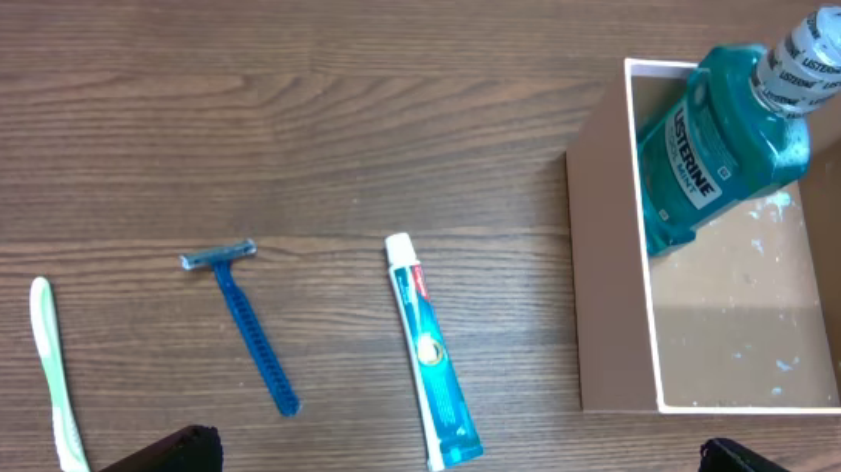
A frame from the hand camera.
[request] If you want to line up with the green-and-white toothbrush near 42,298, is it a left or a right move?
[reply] Left, judging by the image.
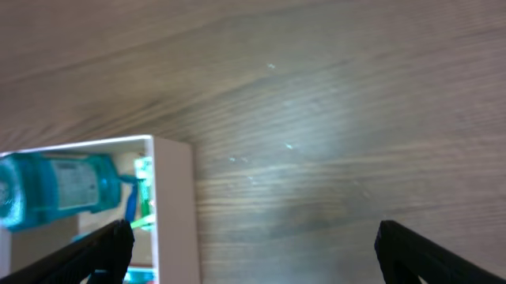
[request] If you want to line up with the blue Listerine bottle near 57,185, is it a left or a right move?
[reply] Left, judging by the image.
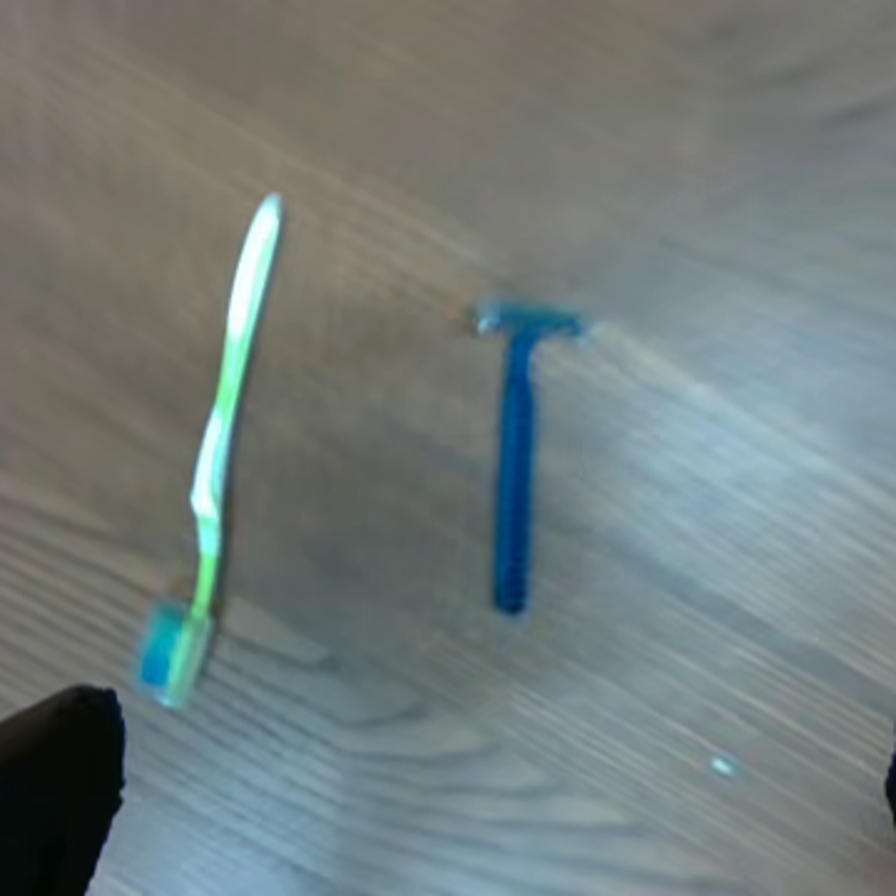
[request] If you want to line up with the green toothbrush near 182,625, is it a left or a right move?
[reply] Left, judging by the image.
